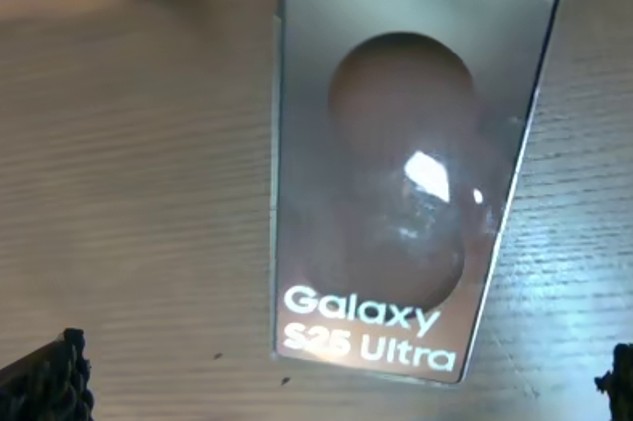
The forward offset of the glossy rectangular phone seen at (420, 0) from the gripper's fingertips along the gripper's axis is 8.3 centimeters.
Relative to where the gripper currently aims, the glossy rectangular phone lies 1.7 centimeters right and 5.5 centimeters up.
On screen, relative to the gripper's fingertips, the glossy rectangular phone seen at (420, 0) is higher.
